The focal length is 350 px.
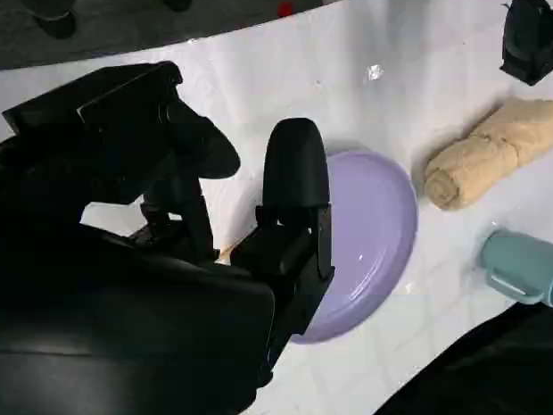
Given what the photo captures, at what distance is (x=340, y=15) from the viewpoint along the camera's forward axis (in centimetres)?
26.6

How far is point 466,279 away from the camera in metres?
0.49

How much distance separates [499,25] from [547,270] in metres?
0.29

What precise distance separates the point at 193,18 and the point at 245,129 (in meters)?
0.76

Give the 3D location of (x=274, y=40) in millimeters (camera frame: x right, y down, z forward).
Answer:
(-2, -120, 248)

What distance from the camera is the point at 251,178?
0.27 meters

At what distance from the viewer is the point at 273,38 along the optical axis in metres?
0.25

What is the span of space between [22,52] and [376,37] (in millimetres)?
831

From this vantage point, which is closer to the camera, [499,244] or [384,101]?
[384,101]

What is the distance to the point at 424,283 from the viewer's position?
1.440 feet

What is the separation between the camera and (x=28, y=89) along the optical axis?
192 millimetres

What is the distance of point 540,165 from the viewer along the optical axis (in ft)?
1.57

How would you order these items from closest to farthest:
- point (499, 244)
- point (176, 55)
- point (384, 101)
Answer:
1. point (176, 55)
2. point (384, 101)
3. point (499, 244)

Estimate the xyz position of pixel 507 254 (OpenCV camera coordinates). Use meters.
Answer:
(0.308, 0.063, 0.459)

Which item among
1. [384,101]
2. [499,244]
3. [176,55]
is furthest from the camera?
[499,244]

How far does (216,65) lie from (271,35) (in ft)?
0.15

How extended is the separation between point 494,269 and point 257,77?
0.43m

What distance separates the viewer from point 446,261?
447 millimetres

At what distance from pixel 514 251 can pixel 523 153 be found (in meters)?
0.16

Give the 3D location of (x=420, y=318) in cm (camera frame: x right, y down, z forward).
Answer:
(19.2, 14.8, 46.2)

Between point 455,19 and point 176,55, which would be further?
point 455,19

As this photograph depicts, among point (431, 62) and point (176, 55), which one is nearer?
point (176, 55)

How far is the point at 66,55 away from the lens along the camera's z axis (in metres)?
0.80
